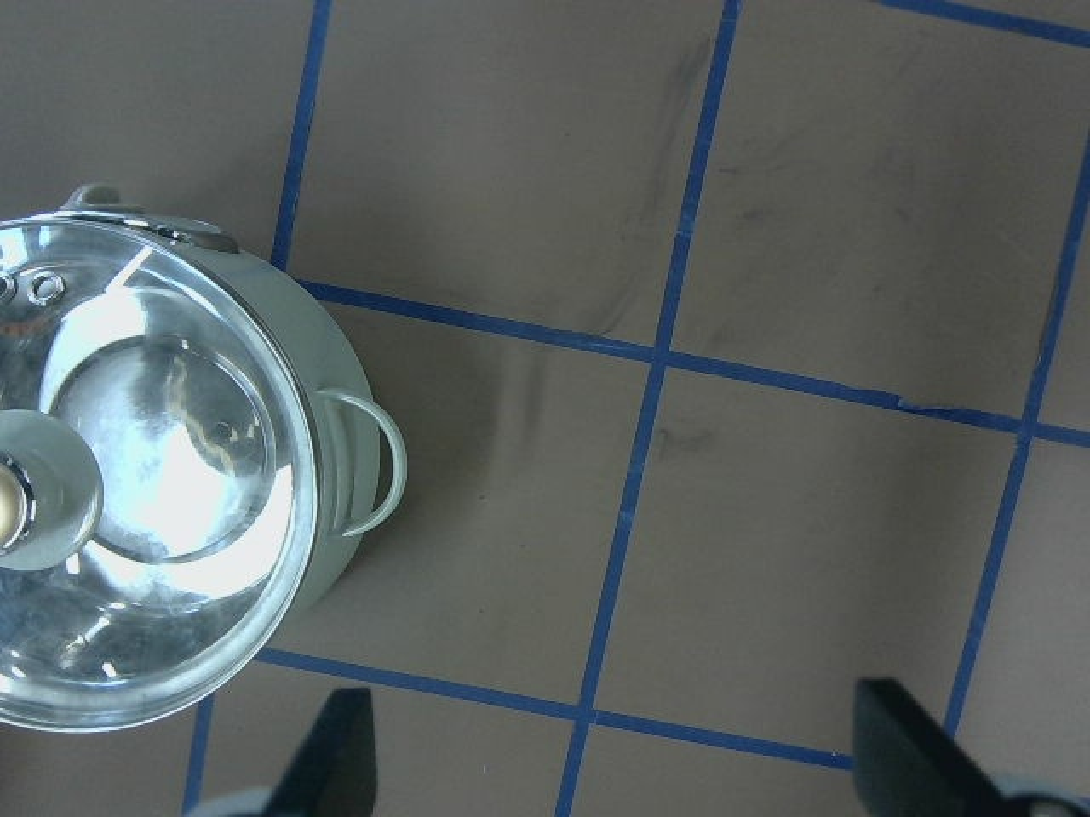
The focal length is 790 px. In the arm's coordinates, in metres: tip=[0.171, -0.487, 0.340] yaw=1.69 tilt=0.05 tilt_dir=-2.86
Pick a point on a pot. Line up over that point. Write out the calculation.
Pot: pixel (195, 426)
Spot straight below the gripper: (574, 476)
Error right in the picture ~ -0.201 m
Error up in the picture ~ 0.040 m
Picture right, in the arm's axes = (cos(yaw), sin(yaw)) = (cos(1.69), sin(1.69)) = (-0.119, 0.993)
Picture up, in the arm's axes = (-sin(yaw), cos(yaw)) = (-0.993, -0.119)
Move = error right * picture right + error up * picture up = -0.201 * (-0.119, 0.993) + 0.040 * (-0.993, -0.119) = (-0.016, -0.204) m
Target = tip + move = (0.171, -0.487) + (-0.016, -0.204) = (0.155, -0.691) m
Length of the move = sqrt((-0.016)**2 + (-0.204)**2) = 0.205 m
Already lined up (within 0.02 m)? 0.205 >= 0.02, so no
